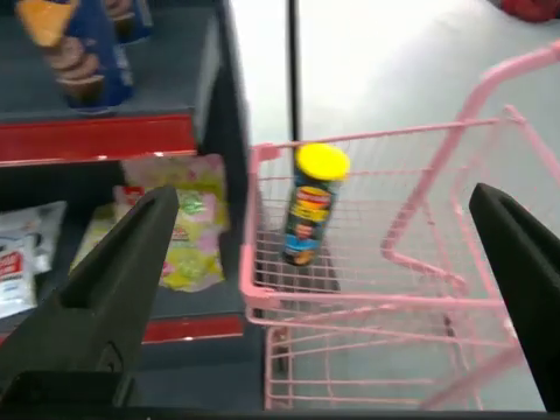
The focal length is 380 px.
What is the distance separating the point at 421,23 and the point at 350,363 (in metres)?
2.518

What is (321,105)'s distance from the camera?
6.740 feet

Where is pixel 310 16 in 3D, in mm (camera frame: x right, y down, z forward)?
(220, -1360, 2702)

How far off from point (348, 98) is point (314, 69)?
1.088 ft

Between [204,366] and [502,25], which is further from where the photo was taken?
[502,25]

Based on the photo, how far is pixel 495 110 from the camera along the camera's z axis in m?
1.979

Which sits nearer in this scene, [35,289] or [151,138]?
[151,138]

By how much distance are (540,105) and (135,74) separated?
7.464 feet

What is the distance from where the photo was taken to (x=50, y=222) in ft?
2.669

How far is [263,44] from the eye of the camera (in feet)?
7.854

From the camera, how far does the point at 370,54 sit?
2407mm

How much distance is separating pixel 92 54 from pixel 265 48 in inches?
86.64

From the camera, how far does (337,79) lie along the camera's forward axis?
2.216 m

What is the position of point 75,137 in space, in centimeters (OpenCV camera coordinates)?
(-20.0, -7.1, 38.3)

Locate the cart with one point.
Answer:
[469, 233]

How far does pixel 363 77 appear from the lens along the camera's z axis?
7.310 ft

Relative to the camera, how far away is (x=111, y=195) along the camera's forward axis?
2.780 feet

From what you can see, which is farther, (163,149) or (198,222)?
(198,222)

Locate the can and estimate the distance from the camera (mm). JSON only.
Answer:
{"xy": [312, 204], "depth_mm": 529}
